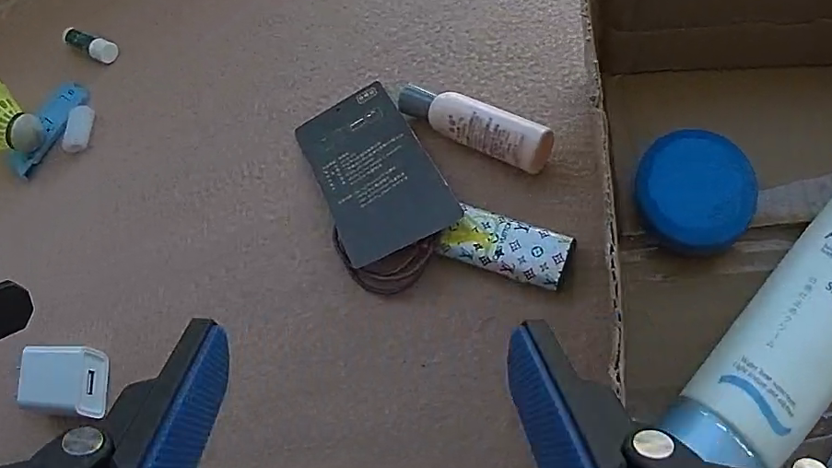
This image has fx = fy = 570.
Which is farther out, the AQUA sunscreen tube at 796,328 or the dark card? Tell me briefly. The dark card.
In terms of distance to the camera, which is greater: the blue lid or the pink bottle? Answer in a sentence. The pink bottle is farther.
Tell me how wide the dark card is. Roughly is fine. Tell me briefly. 49 mm, roughly.
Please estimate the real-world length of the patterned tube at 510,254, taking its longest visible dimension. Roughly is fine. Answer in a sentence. It's about 49 mm long.
